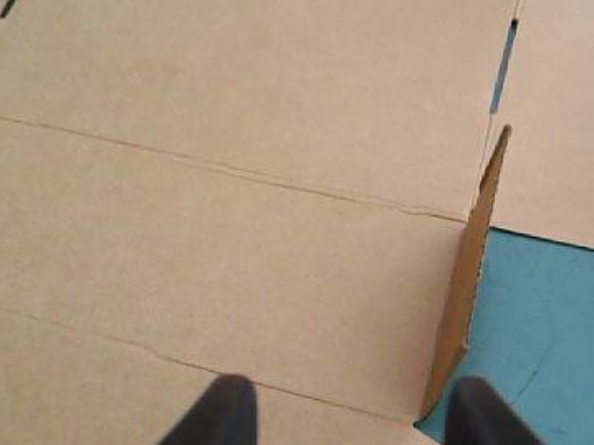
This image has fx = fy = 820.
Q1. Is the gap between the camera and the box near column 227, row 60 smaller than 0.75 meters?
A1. yep

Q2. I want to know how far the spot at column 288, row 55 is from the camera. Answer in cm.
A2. 43.3 centimeters

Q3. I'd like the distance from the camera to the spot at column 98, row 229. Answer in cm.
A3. 40.4 centimeters

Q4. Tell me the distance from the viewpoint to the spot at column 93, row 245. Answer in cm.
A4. 40.0 centimeters

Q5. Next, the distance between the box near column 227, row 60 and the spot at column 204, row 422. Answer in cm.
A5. 35.4 centimeters

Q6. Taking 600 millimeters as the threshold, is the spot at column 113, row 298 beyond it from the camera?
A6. nope

